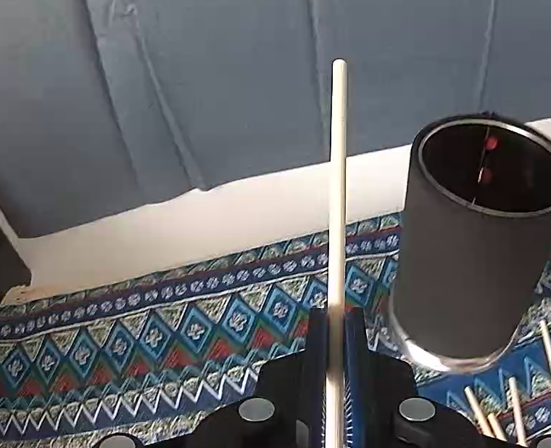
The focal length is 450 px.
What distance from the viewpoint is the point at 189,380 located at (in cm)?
34.1

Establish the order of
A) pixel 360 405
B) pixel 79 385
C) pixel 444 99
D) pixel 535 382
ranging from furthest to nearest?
pixel 444 99 → pixel 79 385 → pixel 535 382 → pixel 360 405

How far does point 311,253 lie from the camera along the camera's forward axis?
41.7 cm

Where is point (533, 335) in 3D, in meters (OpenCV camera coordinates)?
(0.217, 0.097, 0.324)

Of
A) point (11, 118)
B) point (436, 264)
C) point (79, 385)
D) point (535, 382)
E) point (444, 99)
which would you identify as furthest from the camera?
point (444, 99)

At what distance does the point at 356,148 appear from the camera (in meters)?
0.50

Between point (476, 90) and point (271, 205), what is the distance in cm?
28.2

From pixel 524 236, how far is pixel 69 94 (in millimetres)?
403

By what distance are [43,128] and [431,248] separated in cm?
38.1

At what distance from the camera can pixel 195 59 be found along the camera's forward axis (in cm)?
39.3

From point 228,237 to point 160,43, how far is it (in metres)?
0.24

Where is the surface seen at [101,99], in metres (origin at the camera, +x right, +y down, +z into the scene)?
(-0.173, -0.119, 0.400)

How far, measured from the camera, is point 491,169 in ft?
1.00

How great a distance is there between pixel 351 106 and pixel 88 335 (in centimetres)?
35.2

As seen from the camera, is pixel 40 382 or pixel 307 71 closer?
pixel 40 382

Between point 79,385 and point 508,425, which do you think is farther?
point 79,385

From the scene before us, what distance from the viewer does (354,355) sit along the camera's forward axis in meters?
0.10

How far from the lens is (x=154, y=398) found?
1.083 ft

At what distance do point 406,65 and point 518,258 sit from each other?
0.28 meters

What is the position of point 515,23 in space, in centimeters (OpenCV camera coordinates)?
(26.9, -23.1, 41.8)

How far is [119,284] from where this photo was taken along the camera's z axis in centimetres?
41.6

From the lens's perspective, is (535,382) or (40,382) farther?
(40,382)

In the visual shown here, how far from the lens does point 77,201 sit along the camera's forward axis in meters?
0.47
